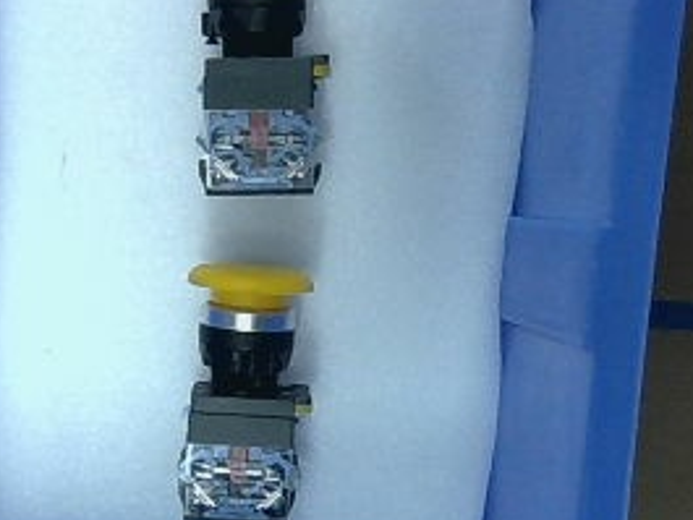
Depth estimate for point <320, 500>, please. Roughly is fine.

39 centimeters

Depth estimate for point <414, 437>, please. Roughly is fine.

39 centimeters

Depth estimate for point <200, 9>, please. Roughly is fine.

39 centimeters

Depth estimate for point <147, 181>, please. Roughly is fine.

39 centimeters

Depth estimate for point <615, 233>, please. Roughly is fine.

29 centimeters

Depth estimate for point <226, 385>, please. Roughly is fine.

36 centimeters

